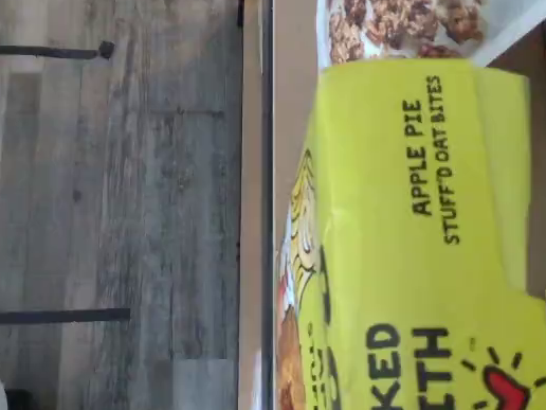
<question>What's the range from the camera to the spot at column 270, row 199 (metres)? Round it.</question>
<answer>0.33 metres</answer>
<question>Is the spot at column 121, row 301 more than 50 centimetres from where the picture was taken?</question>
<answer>yes</answer>
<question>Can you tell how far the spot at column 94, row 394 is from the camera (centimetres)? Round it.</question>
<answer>95 centimetres</answer>
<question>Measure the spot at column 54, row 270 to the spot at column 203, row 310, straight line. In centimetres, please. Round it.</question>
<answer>24 centimetres</answer>
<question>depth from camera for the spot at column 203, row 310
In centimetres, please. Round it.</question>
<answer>100 centimetres</answer>
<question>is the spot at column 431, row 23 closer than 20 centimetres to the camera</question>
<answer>no</answer>
